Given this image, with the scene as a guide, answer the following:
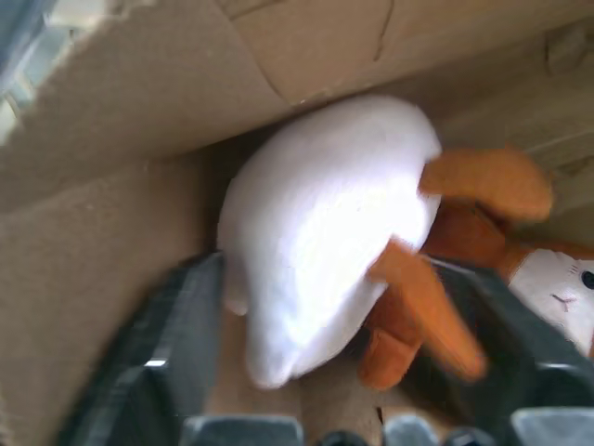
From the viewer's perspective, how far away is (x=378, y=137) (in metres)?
0.10

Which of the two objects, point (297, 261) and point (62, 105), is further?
point (297, 261)

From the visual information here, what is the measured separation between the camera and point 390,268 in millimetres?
88

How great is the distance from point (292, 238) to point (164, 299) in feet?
0.11

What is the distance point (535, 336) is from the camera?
65mm

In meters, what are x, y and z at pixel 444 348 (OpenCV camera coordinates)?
(0.032, 0.027, 0.077)

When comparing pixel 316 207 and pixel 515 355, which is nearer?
pixel 515 355

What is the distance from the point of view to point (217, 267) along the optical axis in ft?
0.29

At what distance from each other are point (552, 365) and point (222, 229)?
80 millimetres

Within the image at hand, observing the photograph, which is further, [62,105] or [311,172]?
[311,172]

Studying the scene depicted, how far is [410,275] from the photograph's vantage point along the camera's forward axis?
83 mm

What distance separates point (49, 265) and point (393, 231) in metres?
0.08

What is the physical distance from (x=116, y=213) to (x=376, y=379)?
0.10 meters

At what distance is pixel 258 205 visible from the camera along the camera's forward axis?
0.09m

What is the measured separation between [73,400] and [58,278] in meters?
0.02

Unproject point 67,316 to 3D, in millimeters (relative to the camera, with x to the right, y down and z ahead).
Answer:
(-41, 17, 65)

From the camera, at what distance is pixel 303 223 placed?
3.59 inches

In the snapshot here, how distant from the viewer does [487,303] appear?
74 mm

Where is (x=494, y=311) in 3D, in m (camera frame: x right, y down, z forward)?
(0.040, 0.018, 0.072)

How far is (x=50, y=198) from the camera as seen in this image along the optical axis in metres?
0.07

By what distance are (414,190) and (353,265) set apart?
0.03 metres
